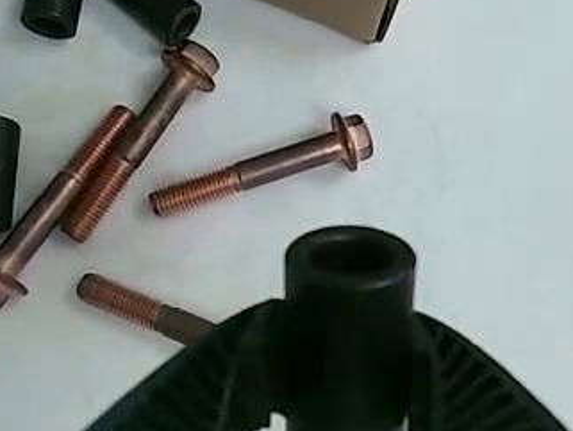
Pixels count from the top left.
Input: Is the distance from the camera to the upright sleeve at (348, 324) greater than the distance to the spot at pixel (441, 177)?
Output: no
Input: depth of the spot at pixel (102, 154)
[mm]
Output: Maybe 267 mm.
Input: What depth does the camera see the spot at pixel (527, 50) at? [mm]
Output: The depth is 291 mm.
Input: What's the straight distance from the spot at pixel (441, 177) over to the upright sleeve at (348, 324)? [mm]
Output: They're about 160 mm apart.
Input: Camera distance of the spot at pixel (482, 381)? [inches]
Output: Somewhere near 4 in.
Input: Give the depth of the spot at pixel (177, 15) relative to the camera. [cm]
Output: I'd estimate 27 cm.
